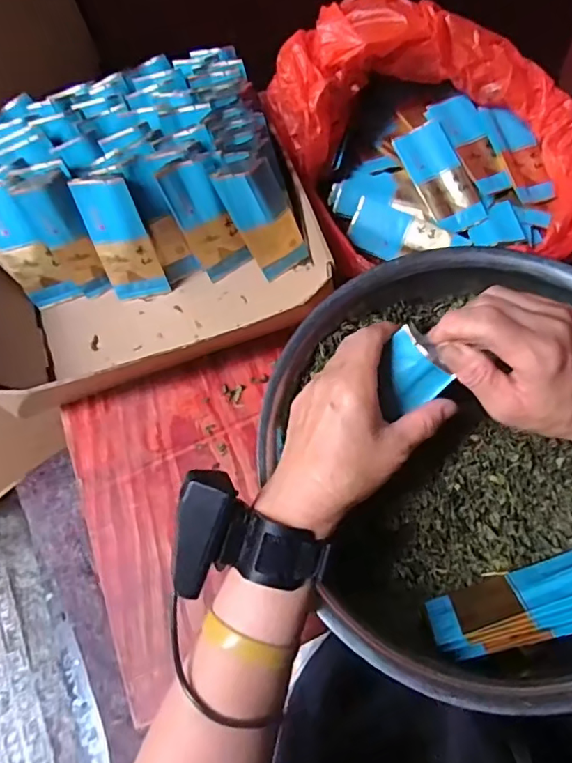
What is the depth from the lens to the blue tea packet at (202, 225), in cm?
53.1
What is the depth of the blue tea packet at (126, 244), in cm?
52.2
